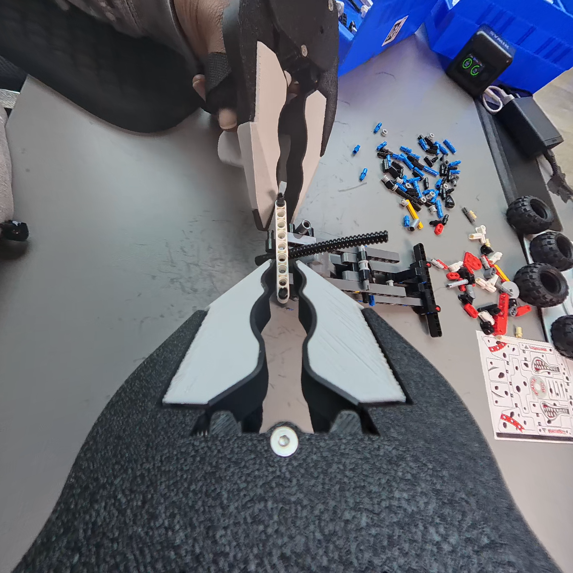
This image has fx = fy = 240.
[request] Say which is more distant from the camera: the black ribbed hose at pixel (337, 243) or the surface at (194, 288).
[reply] Comparing the surface at (194, 288) and the black ribbed hose at pixel (337, 243), the more distant object is the surface at (194, 288).
[request] Say which is more distant from the camera: the grey table at pixel (108, 217) or the sticker sheet at pixel (527, 387).
[reply] Comparing the sticker sheet at pixel (527, 387) and the grey table at pixel (108, 217), the more distant object is the sticker sheet.
[request] Say which is more distant from the camera: the black pin at pixel (280, 197) or the surface at (315, 397).
[reply] Comparing the surface at (315, 397) and the black pin at pixel (280, 197), the more distant object is the black pin at pixel (280, 197).
[request] Say which is more distant from the camera: the surface at (268, 253) or the surface at (557, 545).
[reply] Comparing the surface at (557, 545) and the surface at (268, 253), the more distant object is the surface at (557, 545).
[request] Say which is more distant from the camera: the surface at (340, 403) or the surface at (60, 24).
[reply] Comparing the surface at (60, 24) and the surface at (340, 403), the more distant object is the surface at (60, 24).
[request] At what distance from the camera does the surface at (326, 121) appear (mm)? No need to be exact.
[reply] From the viewpoint of this photo, the surface at (326, 121) is 187 millimeters away.
[request] need distance the black pin at pixel (280, 197) to the sticker sheet at pixel (527, 387)
(Unit: mm) No need to be exact.
[reply] The sticker sheet at pixel (527, 387) lies at a distance from the black pin at pixel (280, 197) of about 339 millimeters.
